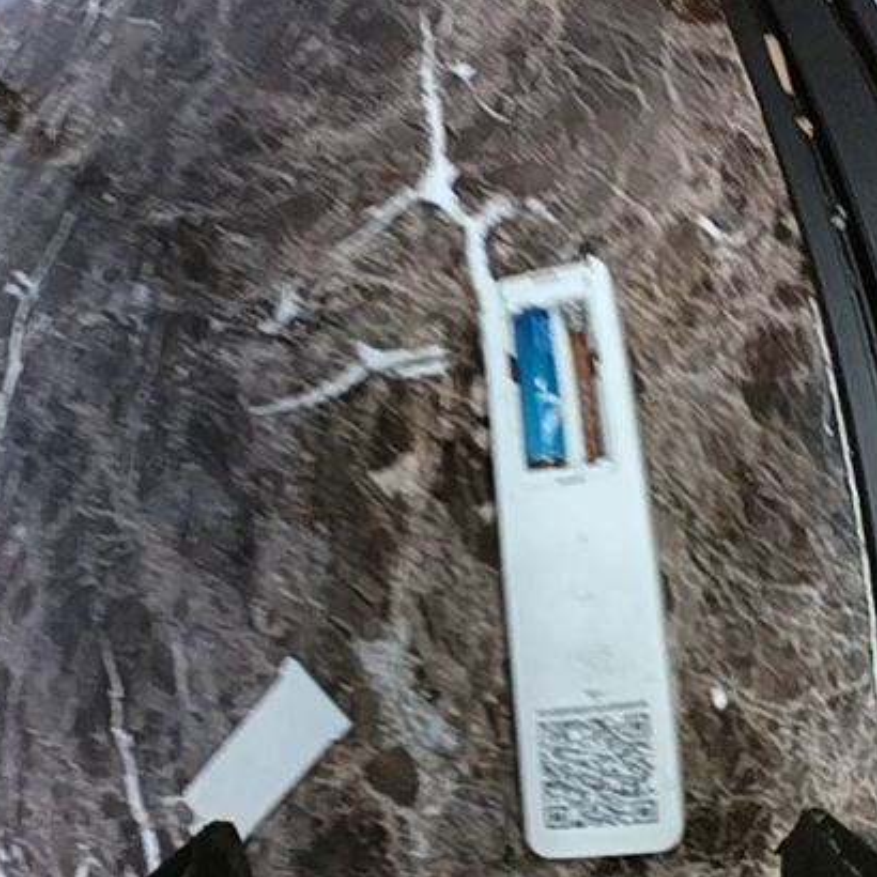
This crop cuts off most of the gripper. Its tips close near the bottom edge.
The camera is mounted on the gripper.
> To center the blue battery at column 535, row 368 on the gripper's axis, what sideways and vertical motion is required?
0.5 centimeters right and 3.6 centimeters up
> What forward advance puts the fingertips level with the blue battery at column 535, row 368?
11.9 centimeters
